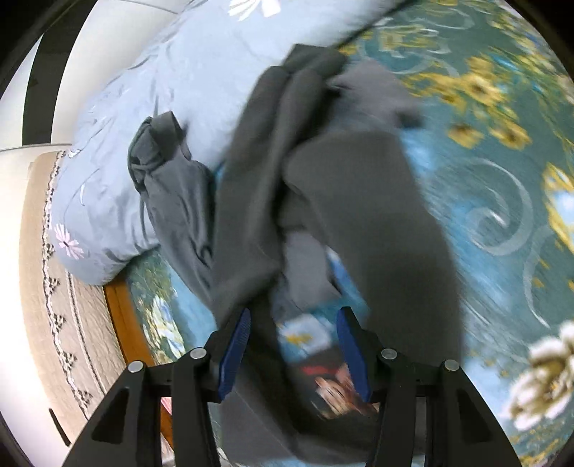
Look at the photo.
the dark grey garment at pixel x=307, y=268, width Answer: approximately 53 mm
What's the distance to the dark grey garment at pixel x=307, y=268 from the camera position? Answer: approximately 243 mm
Roughly how long would you say the dark grey garment at pixel x=307, y=268 is? Answer: approximately 87 mm
